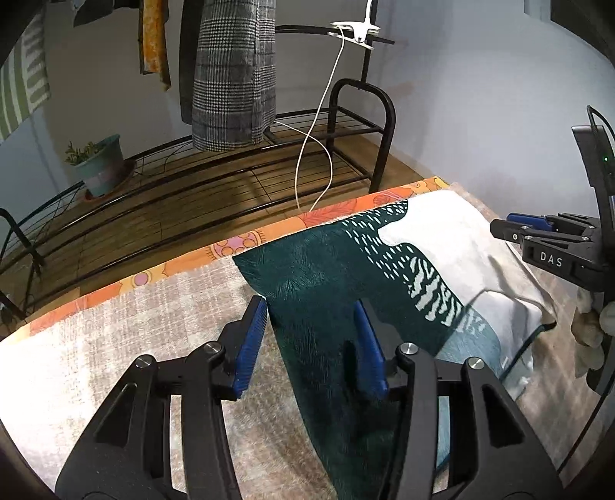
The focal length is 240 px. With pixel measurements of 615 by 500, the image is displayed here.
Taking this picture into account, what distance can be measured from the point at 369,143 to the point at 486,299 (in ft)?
4.204

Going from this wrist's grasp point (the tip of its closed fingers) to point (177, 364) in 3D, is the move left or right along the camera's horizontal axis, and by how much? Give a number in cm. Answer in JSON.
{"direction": "left", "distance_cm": 4.8}

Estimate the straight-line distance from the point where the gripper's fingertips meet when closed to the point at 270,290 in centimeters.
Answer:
3.6

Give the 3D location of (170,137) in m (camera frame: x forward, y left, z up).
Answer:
(0.894, 0.647, 0.504)

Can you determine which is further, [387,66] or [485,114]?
[387,66]

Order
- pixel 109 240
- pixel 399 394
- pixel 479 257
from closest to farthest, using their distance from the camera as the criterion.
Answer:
pixel 399 394
pixel 479 257
pixel 109 240

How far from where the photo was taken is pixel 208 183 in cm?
87.2

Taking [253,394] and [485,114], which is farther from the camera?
[485,114]

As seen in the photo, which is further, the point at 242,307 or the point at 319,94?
the point at 319,94

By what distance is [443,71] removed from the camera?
0.741 metres

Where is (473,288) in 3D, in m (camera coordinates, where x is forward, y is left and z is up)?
(0.170, -0.147, -0.039)

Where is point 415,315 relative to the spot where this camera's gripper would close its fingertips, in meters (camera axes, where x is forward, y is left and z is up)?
(0.021, -0.078, -0.016)

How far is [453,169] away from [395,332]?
1.136m

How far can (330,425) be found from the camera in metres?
0.104

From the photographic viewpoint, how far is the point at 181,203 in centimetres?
79.5

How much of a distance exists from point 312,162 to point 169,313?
37.94 inches

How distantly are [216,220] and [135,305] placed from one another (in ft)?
1.974

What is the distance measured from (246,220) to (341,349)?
2.251 ft

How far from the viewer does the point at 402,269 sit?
0.580 feet

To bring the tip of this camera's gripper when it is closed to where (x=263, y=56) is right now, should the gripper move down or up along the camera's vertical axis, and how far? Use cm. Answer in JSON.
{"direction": "up", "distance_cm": 32.8}

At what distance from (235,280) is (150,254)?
62.5cm

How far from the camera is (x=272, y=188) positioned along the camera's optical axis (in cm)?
88.1

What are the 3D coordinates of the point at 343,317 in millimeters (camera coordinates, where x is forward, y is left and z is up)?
(147, -23, -47)

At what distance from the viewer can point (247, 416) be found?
0.413ft

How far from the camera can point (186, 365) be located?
6.4cm

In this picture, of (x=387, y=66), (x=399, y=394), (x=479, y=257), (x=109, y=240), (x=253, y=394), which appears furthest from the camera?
(x=387, y=66)

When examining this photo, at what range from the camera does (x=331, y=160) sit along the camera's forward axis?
1.042 m
